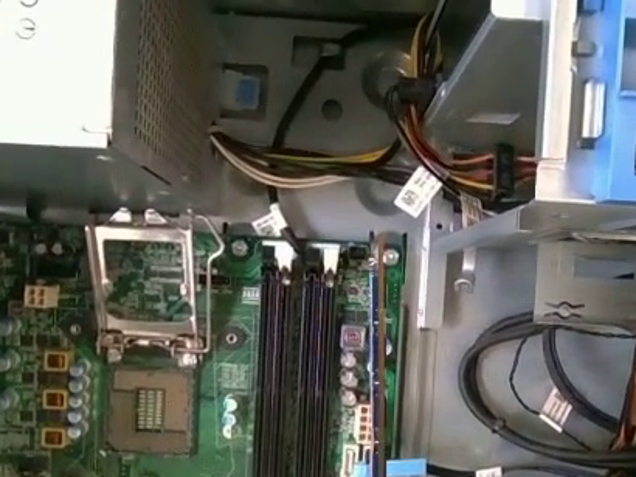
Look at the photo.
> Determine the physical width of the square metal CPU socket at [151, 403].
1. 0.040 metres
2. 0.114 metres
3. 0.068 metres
1. 0.040 metres
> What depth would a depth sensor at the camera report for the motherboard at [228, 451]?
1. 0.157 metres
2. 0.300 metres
2. 0.300 metres
